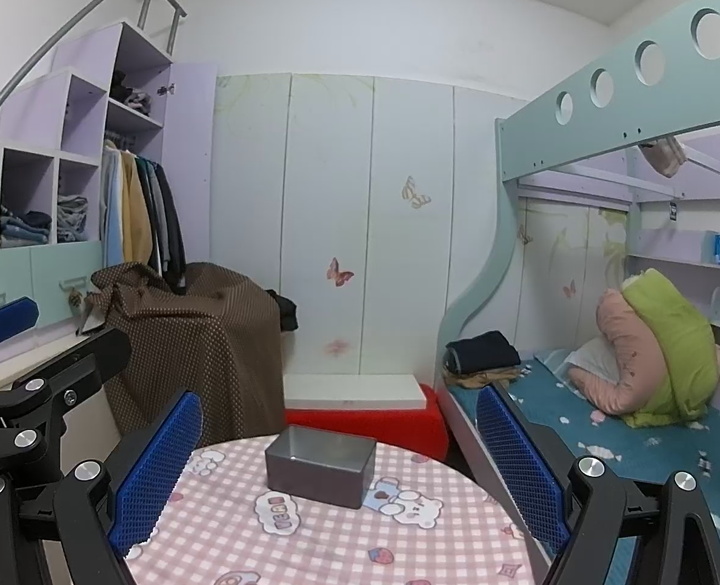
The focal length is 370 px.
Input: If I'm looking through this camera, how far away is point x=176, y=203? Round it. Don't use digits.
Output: Five feet
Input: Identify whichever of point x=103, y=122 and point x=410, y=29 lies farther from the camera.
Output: Point x=410, y=29
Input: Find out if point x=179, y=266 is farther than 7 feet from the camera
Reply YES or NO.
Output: NO
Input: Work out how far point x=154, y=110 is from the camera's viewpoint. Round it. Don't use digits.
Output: Five feet
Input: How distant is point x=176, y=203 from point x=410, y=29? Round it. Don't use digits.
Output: Five feet
